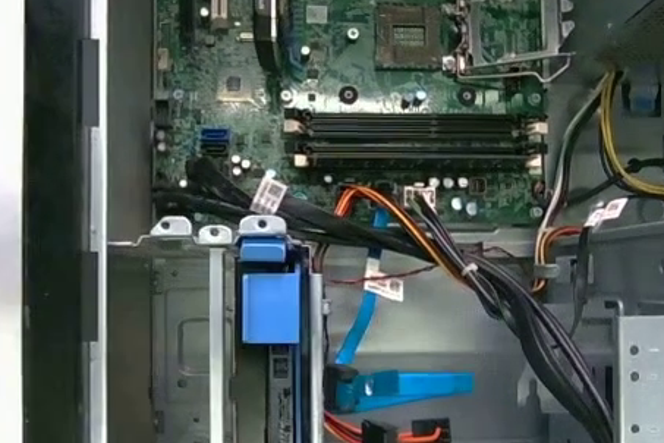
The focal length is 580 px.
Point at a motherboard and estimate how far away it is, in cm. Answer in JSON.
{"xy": [342, 46], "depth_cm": 36.4}
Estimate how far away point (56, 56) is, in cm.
20.1
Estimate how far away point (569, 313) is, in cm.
31.7
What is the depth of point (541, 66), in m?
0.354
